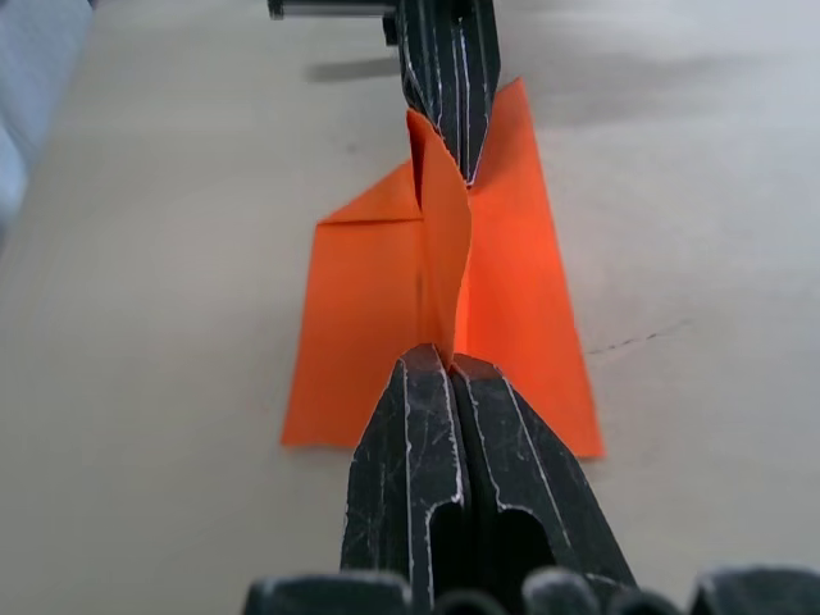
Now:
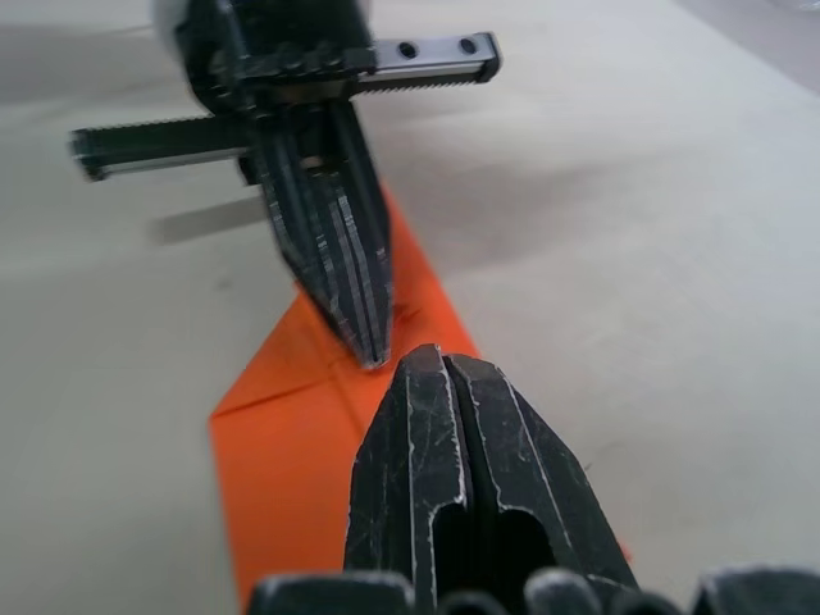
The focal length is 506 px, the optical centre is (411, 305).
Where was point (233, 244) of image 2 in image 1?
[370, 90]
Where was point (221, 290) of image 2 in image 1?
[353, 121]
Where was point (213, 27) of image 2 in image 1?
out of view
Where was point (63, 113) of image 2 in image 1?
out of view
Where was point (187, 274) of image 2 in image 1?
[329, 107]
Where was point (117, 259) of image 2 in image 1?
[277, 89]
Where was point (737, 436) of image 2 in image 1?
out of view
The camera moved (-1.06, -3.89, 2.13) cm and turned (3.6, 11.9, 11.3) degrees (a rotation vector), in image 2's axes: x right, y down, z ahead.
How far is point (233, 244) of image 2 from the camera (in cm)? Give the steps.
Match in image 1: (370, 90)
Lens distortion: small
Corrected for the turn = (370, 90) rotated by (-3.6, -11.9, -11.3) degrees = (224, 140)
Disparity in y = 140 - 244 = -104 px
Pixels from centre = 140 - 305 = -165 px
Depth = (focal length * move down - pixels from centre * move ahead) / disparity = (506 * (-3.89) - (-165) * 2.13) / (-104) = (-1968.34 - (-351.45)) / (-104) = -1616.89 / (-104) = 15.5 cm
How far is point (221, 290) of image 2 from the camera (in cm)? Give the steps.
Match in image 1: (353, 121)
Lens distortion: small
Corrected for the turn = (353, 121) rotated by (-3.6, -11.9, -11.3) degrees = (211, 173)
Disparity in y = 173 - 290 = -117 px
Pixels from centre = 173 - 305 = -132 px
Depth = (focal length * move down - pixels from centre * move ahead) / disparity = (506 * (-3.89) - (-132) * 2.13) / (-117) = (-1968.34 - (-281.16)) / (-117) = -1687.18 / (-117) = 14.4 cm
